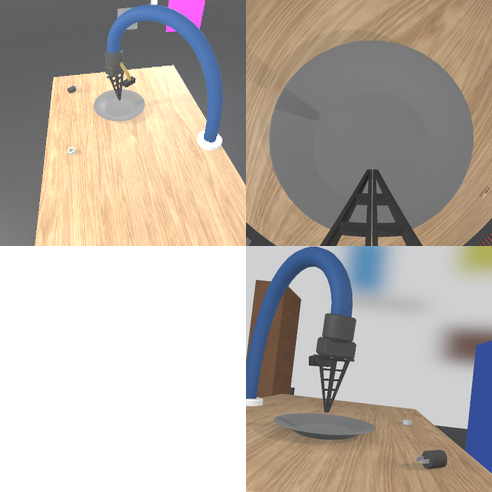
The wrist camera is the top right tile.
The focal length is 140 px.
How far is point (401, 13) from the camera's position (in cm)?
13.0

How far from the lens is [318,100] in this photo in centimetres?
13.4

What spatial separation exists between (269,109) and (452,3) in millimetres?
283

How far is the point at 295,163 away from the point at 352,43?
137 mm

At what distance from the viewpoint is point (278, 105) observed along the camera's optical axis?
0.403 ft

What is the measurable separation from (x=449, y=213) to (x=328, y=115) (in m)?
0.224

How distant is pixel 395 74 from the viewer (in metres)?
0.129

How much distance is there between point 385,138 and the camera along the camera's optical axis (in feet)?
0.475

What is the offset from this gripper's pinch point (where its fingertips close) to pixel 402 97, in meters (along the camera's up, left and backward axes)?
(0.064, -0.031, -0.031)

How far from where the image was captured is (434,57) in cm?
13.7

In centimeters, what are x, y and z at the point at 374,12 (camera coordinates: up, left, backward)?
(12.7, -0.5, -13.0)

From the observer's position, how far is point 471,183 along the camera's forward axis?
0.521 feet

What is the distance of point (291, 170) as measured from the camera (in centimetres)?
13.9

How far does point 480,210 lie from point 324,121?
0.299 m

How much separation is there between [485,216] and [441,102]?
263 mm

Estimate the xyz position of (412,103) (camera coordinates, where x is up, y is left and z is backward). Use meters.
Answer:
(0.020, -0.044, -0.139)

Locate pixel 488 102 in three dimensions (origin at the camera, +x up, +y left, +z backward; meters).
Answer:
(0.028, -0.161, -0.143)

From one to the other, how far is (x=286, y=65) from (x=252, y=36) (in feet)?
0.307

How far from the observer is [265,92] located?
0.464 feet
